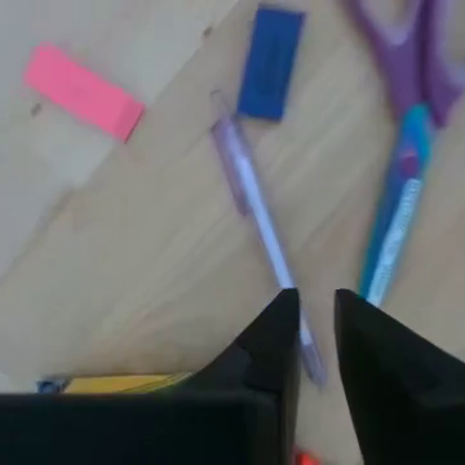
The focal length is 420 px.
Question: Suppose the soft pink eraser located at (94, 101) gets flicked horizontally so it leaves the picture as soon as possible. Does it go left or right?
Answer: left

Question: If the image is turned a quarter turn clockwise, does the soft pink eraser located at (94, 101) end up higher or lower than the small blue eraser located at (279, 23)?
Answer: higher

